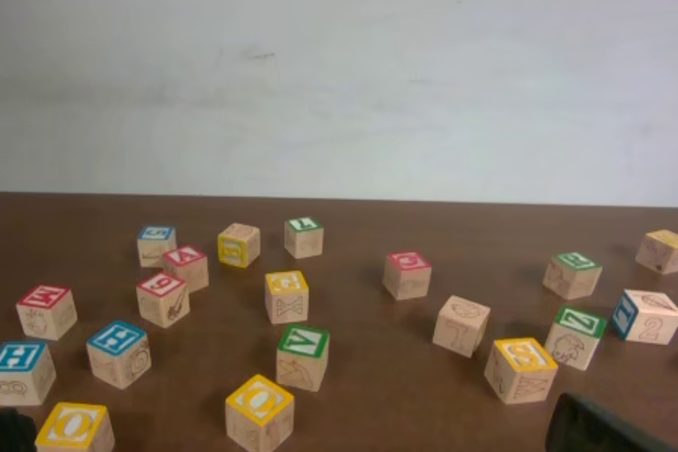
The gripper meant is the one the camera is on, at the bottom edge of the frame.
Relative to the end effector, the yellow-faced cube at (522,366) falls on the right.
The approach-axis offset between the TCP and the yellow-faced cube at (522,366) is 18.7 centimeters.
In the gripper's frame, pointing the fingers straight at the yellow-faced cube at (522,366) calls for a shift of 16.3 centimeters right and 13.3 centimeters down.
